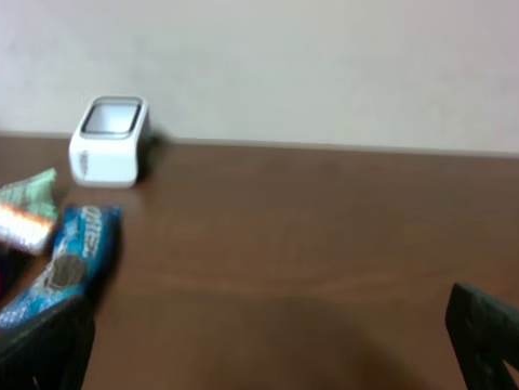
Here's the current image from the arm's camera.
1. If this photo were printed as a transparency, would the blue Oreo pack seen at (x=84, y=242) appear on the left or right when viewed face-down?
right
2. Would the green packet seen at (x=26, y=194) get closer to the centre if the camera's view shifted right?
no
